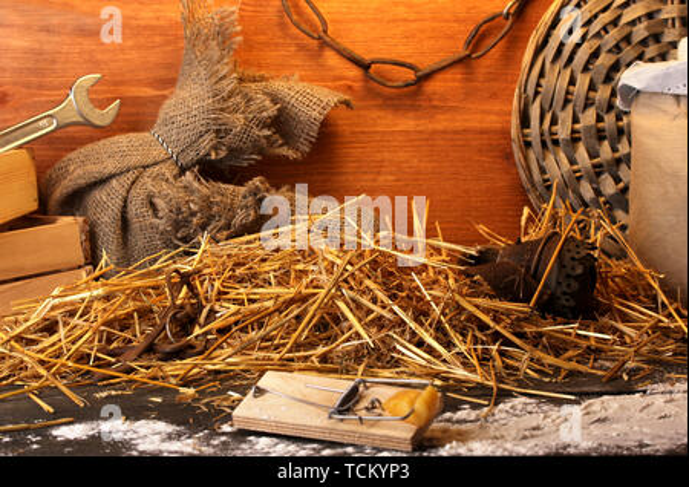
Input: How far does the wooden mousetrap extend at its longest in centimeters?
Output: 9.4 centimetres
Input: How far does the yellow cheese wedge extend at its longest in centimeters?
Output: 2.7 centimetres
